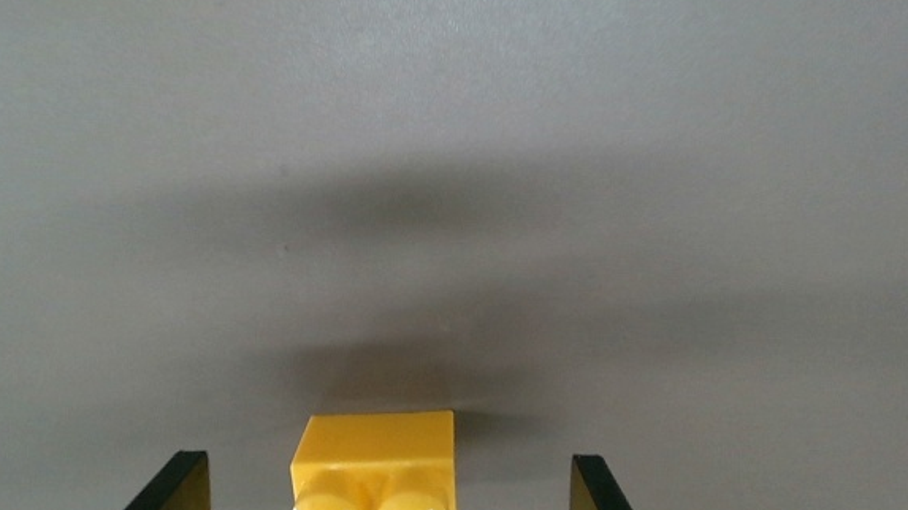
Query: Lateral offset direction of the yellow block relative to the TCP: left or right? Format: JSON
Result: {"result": "left"}
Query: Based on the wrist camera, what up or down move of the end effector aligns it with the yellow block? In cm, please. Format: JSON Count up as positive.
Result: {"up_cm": -3.3}
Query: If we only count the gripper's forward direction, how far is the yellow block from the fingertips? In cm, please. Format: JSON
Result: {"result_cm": 6.6}
